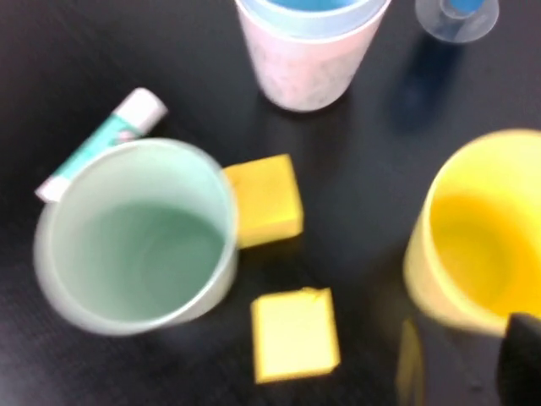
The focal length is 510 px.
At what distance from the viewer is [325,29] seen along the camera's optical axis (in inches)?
9.42

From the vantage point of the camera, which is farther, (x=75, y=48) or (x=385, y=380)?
(x=75, y=48)

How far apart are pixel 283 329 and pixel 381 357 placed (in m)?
0.066

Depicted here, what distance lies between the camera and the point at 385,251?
30.2 centimetres

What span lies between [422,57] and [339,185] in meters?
0.110

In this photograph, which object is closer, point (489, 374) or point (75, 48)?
point (489, 374)

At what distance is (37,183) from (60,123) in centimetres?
4.3

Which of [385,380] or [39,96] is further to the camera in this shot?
[39,96]

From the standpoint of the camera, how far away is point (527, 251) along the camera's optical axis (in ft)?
0.963

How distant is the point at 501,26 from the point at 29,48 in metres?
0.325

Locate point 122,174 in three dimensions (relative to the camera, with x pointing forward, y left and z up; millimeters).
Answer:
(252, 70, 17)

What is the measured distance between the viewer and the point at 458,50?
0.348 m

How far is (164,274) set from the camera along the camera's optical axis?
0.298m

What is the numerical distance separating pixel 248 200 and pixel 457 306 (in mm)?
118

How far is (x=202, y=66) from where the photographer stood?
0.348 m

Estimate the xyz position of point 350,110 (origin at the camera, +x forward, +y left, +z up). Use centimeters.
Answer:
(33.5, -5.7, 6.5)

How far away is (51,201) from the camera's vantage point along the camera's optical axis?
1.014 feet

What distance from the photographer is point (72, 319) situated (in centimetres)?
28.8

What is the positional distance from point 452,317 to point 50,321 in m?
0.216

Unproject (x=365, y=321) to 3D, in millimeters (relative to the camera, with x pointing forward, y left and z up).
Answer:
(288, -57, -64)

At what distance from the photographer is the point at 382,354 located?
0.925 ft
